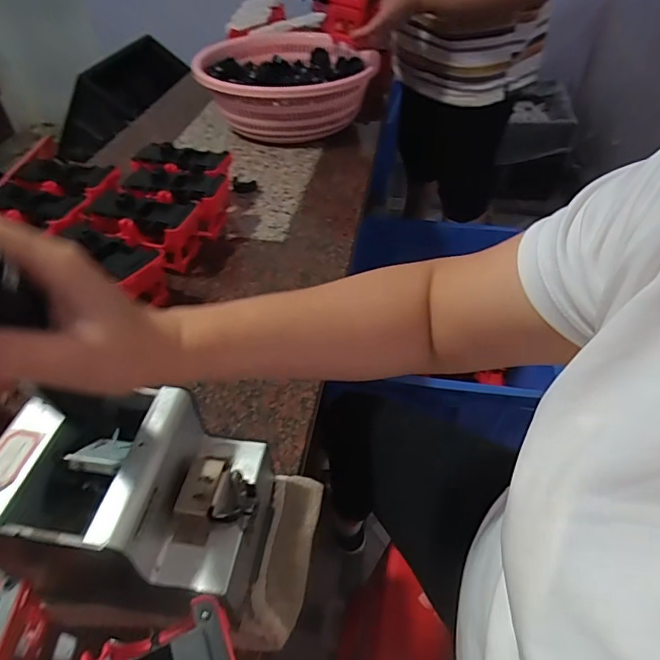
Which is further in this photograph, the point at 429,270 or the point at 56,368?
the point at 429,270

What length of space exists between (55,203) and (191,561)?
1.927 feet

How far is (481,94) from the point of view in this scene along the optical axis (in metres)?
1.05

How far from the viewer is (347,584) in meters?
1.04

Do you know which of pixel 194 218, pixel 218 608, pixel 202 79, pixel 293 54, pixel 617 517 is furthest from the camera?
pixel 293 54

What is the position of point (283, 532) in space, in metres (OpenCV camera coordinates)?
(-0.042, 0.182, 0.422)

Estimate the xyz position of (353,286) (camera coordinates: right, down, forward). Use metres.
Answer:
(0.017, -0.032, 0.342)

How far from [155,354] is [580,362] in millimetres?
213

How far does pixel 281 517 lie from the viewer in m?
0.43

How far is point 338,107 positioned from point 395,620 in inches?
35.67

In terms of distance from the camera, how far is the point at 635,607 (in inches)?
6.89

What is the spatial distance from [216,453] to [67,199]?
20.61 inches

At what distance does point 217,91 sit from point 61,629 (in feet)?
2.93

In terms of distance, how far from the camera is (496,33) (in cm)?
95.3

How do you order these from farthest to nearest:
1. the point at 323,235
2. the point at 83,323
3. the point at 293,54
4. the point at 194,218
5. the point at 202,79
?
the point at 293,54
the point at 202,79
the point at 323,235
the point at 194,218
the point at 83,323

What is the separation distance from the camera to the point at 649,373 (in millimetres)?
194

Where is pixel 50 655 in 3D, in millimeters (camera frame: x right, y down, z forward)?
(-219, 255, 368)

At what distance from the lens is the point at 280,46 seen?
115.9 centimetres

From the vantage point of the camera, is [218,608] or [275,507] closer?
[218,608]

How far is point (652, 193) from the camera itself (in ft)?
0.70

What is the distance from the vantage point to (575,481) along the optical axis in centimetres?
20.7

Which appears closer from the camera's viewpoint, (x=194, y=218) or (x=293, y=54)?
(x=194, y=218)

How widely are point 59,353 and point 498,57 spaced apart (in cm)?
109.5
